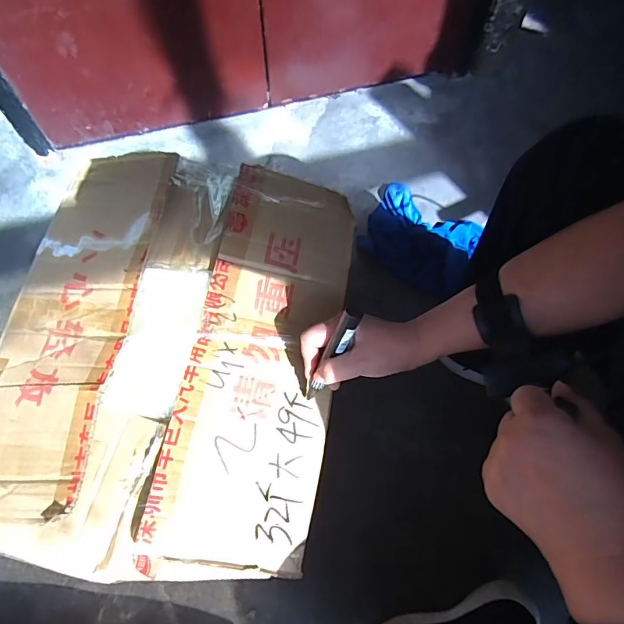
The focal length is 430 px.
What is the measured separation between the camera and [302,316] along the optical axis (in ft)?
1.564

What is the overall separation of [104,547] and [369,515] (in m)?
0.372

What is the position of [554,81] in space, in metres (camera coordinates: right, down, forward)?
(0.571, -0.531, 1.031)

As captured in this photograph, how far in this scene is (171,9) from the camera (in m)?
0.752

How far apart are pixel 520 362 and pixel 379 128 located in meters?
0.734

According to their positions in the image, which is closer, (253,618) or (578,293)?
(578,293)

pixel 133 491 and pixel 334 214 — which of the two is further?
pixel 334 214

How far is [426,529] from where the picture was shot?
606 millimetres

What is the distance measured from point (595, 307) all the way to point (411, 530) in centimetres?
44.1

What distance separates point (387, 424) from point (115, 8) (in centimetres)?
77.3

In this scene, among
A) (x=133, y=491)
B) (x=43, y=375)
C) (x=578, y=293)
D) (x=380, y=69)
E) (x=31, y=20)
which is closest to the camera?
(x=578, y=293)

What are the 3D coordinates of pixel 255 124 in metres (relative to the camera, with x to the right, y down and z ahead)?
(-0.113, -0.384, 0.949)

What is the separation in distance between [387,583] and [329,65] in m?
0.950

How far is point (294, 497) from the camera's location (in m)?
0.399

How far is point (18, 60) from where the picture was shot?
0.745 metres

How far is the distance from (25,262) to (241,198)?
51.8 centimetres

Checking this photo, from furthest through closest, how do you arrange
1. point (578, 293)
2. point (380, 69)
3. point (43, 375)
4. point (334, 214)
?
point (380, 69), point (334, 214), point (43, 375), point (578, 293)

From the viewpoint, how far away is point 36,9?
69.6cm

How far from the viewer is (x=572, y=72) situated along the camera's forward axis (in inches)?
41.44

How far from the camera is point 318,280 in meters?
0.497

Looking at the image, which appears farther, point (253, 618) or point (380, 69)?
point (380, 69)

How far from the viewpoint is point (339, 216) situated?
0.531 m

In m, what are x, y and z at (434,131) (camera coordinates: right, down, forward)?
(0.269, -0.381, 0.952)
